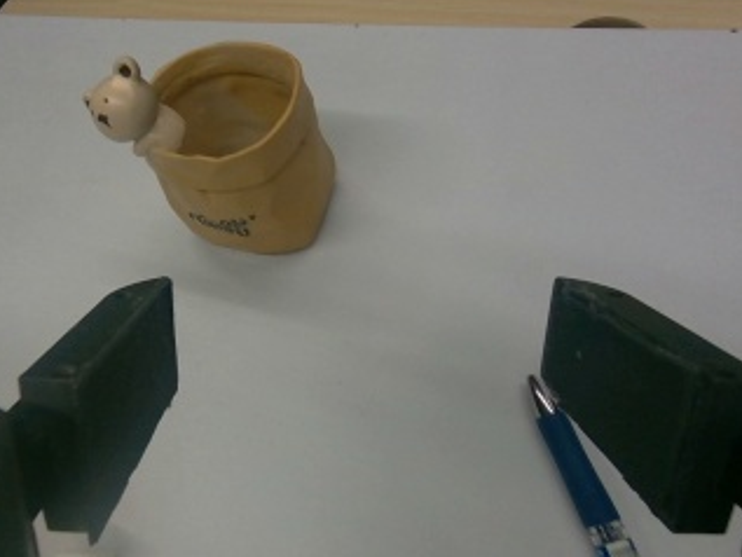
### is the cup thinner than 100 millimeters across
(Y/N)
Y

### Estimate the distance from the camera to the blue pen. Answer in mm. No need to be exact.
175 millimeters

